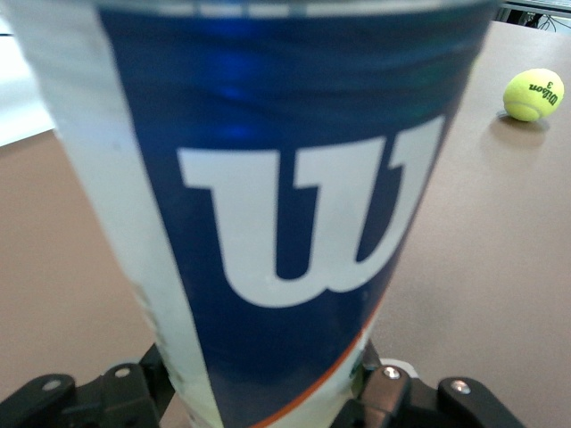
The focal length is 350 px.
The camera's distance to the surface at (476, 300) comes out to 24.9 cm.
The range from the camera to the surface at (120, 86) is 5.4 cm.
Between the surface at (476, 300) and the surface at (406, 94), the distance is 23.3 cm.
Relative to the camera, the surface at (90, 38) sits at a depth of 5.1 cm.
